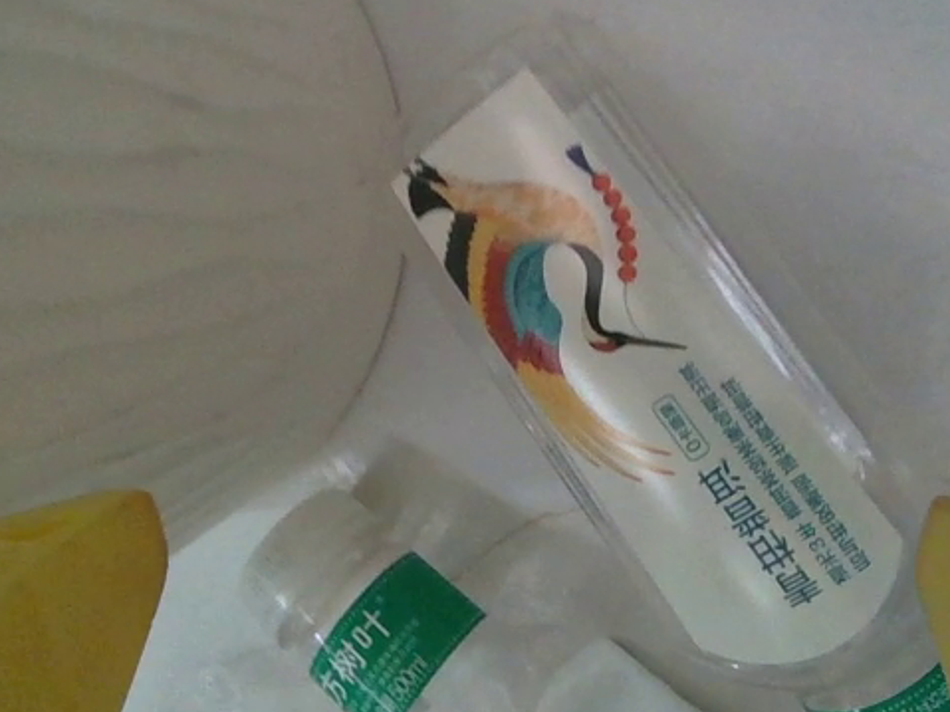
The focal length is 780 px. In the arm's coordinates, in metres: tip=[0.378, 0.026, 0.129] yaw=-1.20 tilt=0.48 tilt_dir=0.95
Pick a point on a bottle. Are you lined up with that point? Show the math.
Bottle: pixel (385, 635)
Spot straight below the gripper: (619, 416)
Offset right in the picture ≈ -0.063 m
Offset up in the picture ≈ -0.069 m
Picture right, in the arm's axes = (cos(yaw), sin(yaw)) = (cos(-1.20), sin(-1.20)) = (0.362, -0.932)
Picture up, in the arm's axes = (-sin(yaw), cos(yaw)) = (0.932, 0.362)
Move = offset right · picture right + offset up · picture up = -0.063 · (0.362, -0.932) + (-0.069) · (0.932, 0.362) = (-0.087, 0.034) m
New position = tip + move = (0.378, 0.026) + (-0.087, 0.034) = (0.291, 0.060) m
Length of the move = √((-0.087)² + 0.034²) = 0.093 m
Lined up (within 0.02 m)? 0.093 ≥ 0.02, so no
